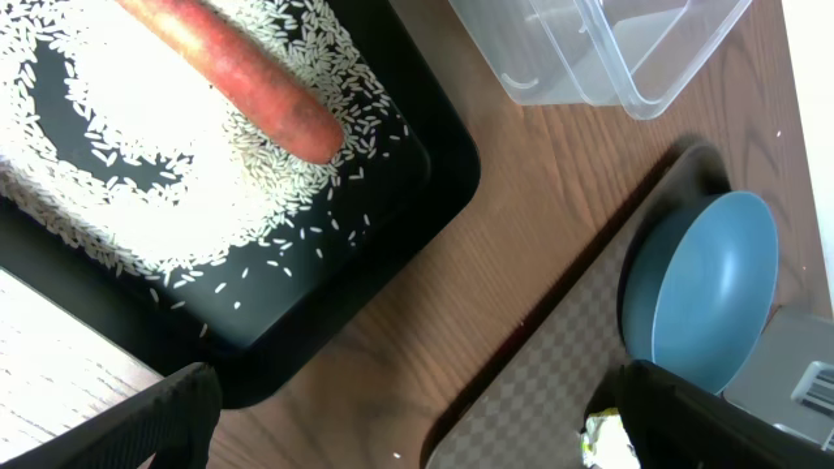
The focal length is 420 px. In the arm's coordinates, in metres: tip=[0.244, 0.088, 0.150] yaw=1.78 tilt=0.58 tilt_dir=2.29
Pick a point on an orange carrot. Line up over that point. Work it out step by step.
Orange carrot: pixel (230, 72)
Where the gripper would land: (275, 248)
Offset right in the picture ≈ -0.020 m
Offset up in the picture ≈ 0.086 m
Picture right, in the arm's axes = (cos(yaw), sin(yaw)) = (cos(1.78), sin(1.78)) = (-0.208, 0.978)
Picture up, in the arm's axes = (-sin(yaw), cos(yaw)) = (-0.978, -0.208)
Move = offset right × picture right + offset up × picture up = -0.020 × (-0.208, 0.978) + 0.086 × (-0.978, -0.208) = (-0.080, -0.037) m
Goal = tip + move = (0.244, 0.088) + (-0.080, -0.037) = (0.164, 0.051) m
Length of the move = √((-0.080)² + (-0.037)²) = 0.088 m
Already lined up (within 0.02 m)? 0.088 ≥ 0.02, so no
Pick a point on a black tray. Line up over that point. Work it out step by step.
Black tray: pixel (405, 196)
Where the gripper would land: (275, 248)
Offset right in the picture ≈ 0.078 m
Offset up in the picture ≈ 0.026 m
Picture right, in the arm's axes = (cos(yaw), sin(yaw)) = (cos(1.78), sin(1.78)) = (-0.208, 0.978)
Picture up, in the arm's axes = (-sin(yaw), cos(yaw)) = (-0.978, -0.208)
Move = offset right × picture right + offset up × picture up = 0.078 × (-0.208, 0.978) + 0.026 × (-0.978, -0.208) = (-0.042, 0.071) m
Goal = tip + move = (0.244, 0.088) + (-0.042, 0.071) = (0.202, 0.159) m
Length of the move = √((-0.042)² + 0.071²) = 0.082 m
Already lined up (within 0.02 m)? 0.082 ≥ 0.02, so no
